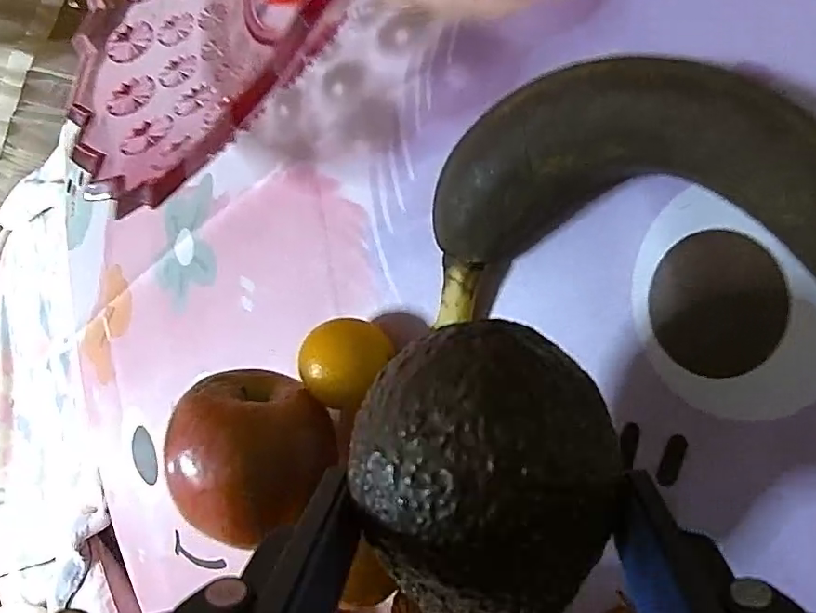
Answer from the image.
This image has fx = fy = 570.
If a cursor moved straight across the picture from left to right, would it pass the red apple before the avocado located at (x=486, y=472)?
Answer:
Yes.
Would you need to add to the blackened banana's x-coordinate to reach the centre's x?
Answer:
No.
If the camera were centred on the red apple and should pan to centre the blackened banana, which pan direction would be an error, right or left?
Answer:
Left.
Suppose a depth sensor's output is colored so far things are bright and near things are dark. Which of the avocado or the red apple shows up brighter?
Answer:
The red apple.
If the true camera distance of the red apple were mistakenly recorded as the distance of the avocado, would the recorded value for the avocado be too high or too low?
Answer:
Too high.
